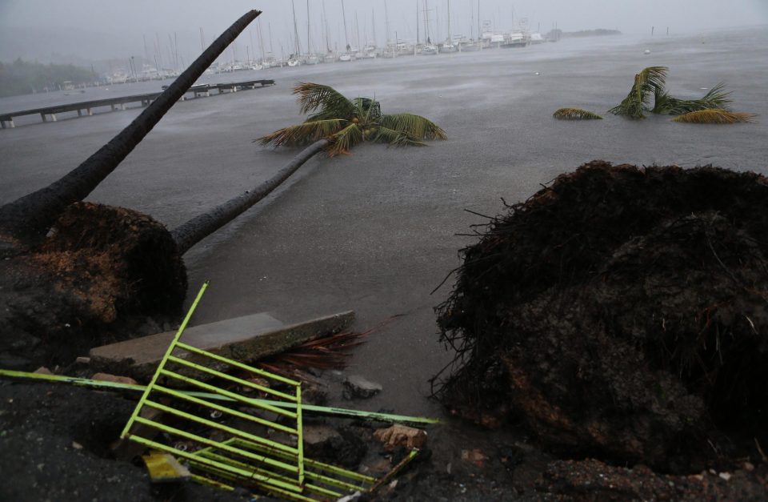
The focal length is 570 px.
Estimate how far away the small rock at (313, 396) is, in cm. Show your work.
Edges: (301, 395), (328, 395)
Actual size ≈ 19.4 cm
Size in the image = 328 - 301 = 27 px
Distance from the camera = focal length × actual size / size in the image = 570 × 19.4 / 27 = 409.6 cm
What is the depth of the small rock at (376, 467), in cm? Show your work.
Edges: (364, 473), (389, 460)
Actual size ≈ 17.0 cm
Size in the image = √((389 - 364)² + (473 - 460)²) = 28 px
Distance from the camera = focal length × actual size / size in the image = 570 × 17.0 / 28 = 346.1 cm
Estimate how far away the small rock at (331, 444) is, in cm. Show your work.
Edges: (303, 437), (366, 453)
Actual size ≈ 39.8 cm
Size in the image = √((366 - 303)² + (453 - 437)²) = 65 px
Distance from the camera = focal length × actual size / size in the image = 570 × 39.8 / 65 = 349.0 cm
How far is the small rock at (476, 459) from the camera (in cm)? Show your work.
Edges: (462, 450), (486, 462)
Actual size ≈ 15.8 cm
Size in the image = √((486 - 462)² + (462 - 450)²) = 27 px
Distance from the camera = focal length × actual size / size in the image = 570 × 15.8 / 27 = 333.6 cm
